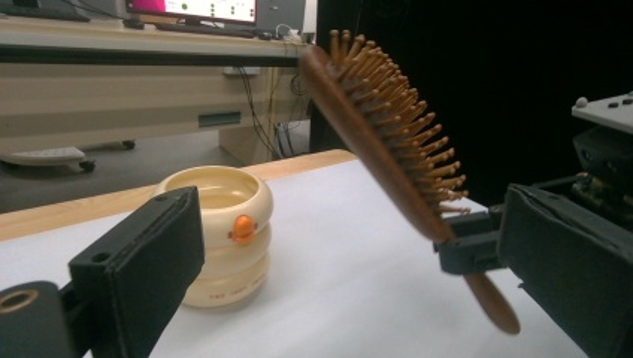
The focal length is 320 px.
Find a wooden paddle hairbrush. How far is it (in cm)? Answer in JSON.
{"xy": [363, 96], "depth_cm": 15.5}
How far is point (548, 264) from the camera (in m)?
0.076
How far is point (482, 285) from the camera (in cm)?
20.7
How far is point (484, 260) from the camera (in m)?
0.195
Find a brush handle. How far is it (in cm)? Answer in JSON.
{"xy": [493, 302], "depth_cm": 21.0}
